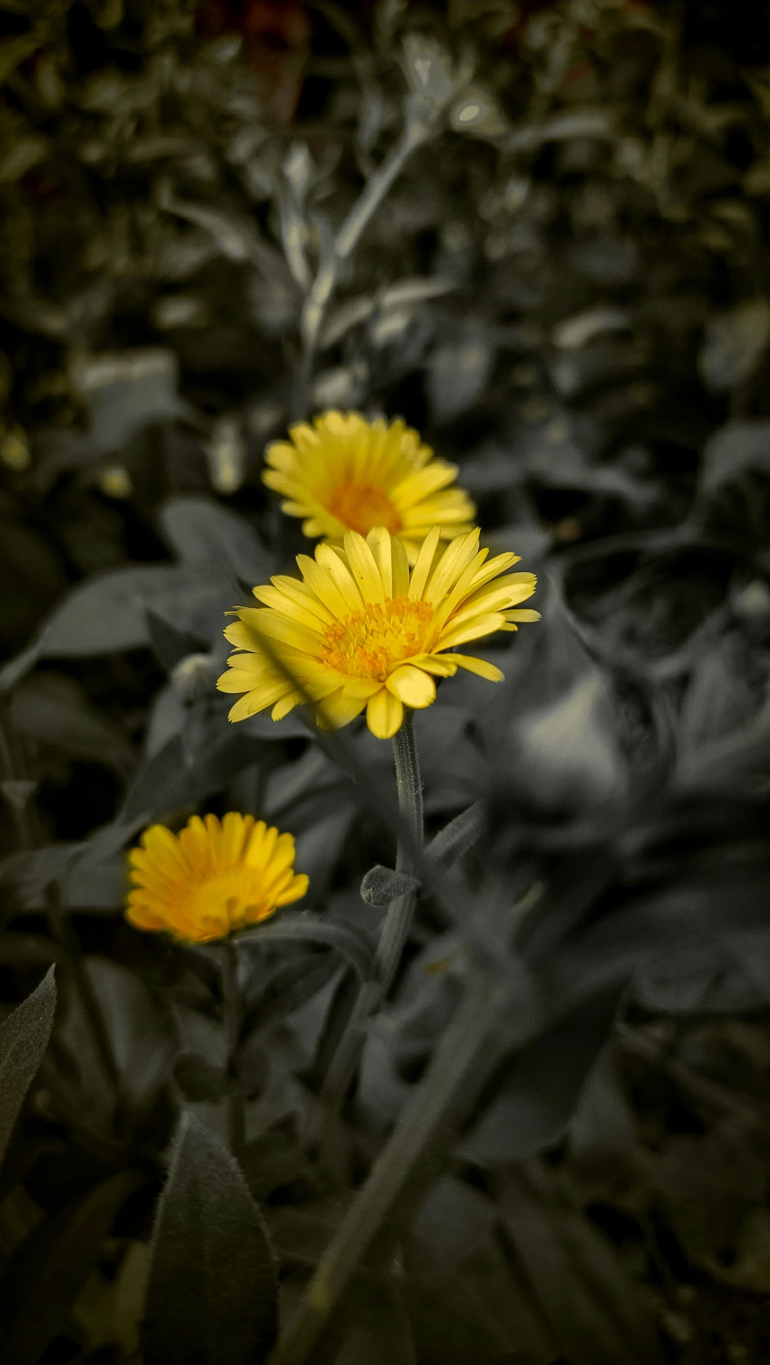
1. Identify the one closer to the camera: the surface at (x=704, y=798) or the green stem at (x=388, y=933).
The green stem at (x=388, y=933).
2. Does the surface at (x=530, y=1002) fall at a range of less than 500 mm from the camera? Answer yes or no.
Yes.
3. The green stem at (x=388, y=933) to the surface at (x=549, y=971), how far?
39 mm.
4. Tell me the distance from the camera to the surface at (x=549, y=971).
198 mm.
5. Depth estimate for the surface at (x=541, y=1064), please.
216 mm.
